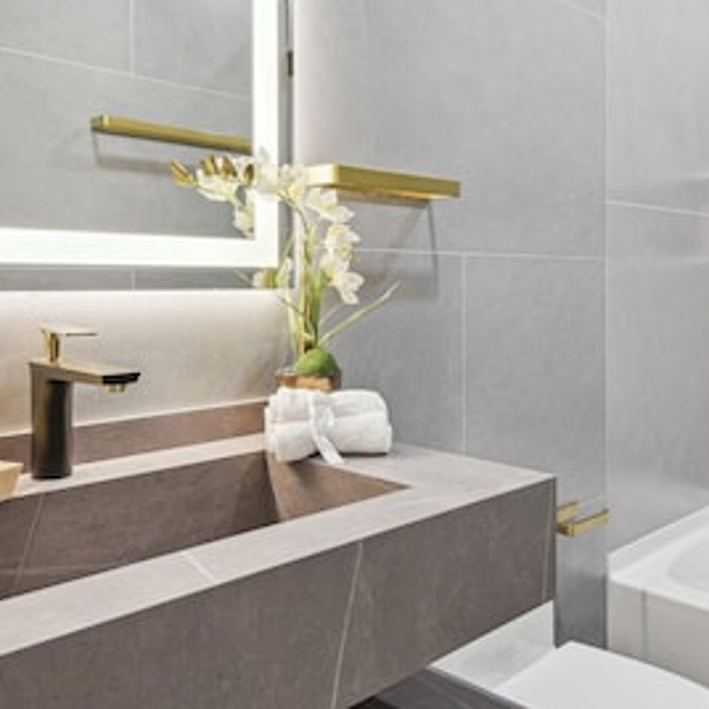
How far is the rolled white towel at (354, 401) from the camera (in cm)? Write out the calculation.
Opposite edges: (329, 403), (385, 401)
Real size ≈ 7.9 cm
Size in the image = √((385 − 329)² + (403 − 401)²) = 56 px
Focal length ≈ 830 px
Distance = focal length × real size / size in the image = 830 × 7.9 / 56 = 117.1 cm
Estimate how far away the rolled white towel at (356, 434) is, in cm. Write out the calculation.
Opposite edges: (327, 435), (393, 433)
Real size ≈ 9.2 cm
Size in the image = √((393 − 327)² + (435 − 433)²) = 66 px
Distance = focal length × real size / size in the image = 830 × 9.2 / 66 = 115.7 cm
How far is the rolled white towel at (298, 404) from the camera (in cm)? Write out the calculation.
Opposite edges: (265, 407), (330, 400)
Real size ≈ 9.1 cm
Size in the image = √((330 − 265)² + (407 − 400)²) = 65 px
Distance = focal length × real size / size in the image = 830 × 9.1 / 65 = 116.2 cm
